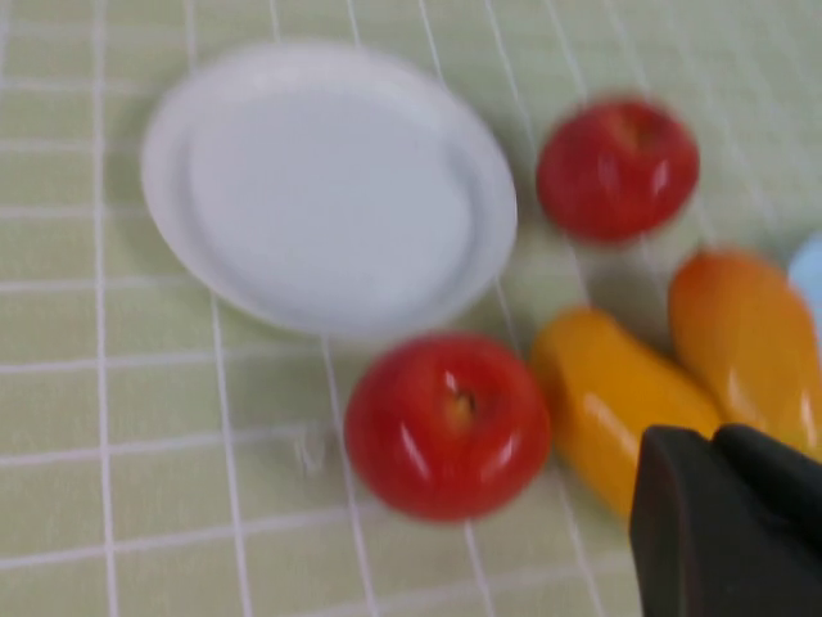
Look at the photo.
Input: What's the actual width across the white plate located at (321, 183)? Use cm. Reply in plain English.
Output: In reality, the white plate located at (321, 183) is 18.5cm wide.
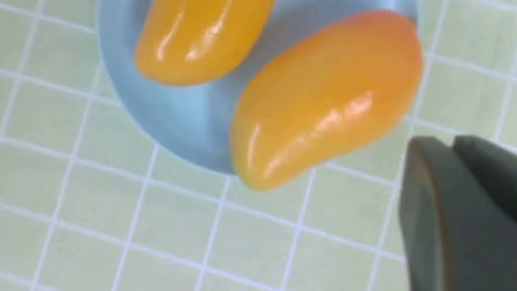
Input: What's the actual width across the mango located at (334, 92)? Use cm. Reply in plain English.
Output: In reality, the mango located at (334, 92) is 6.4cm wide.
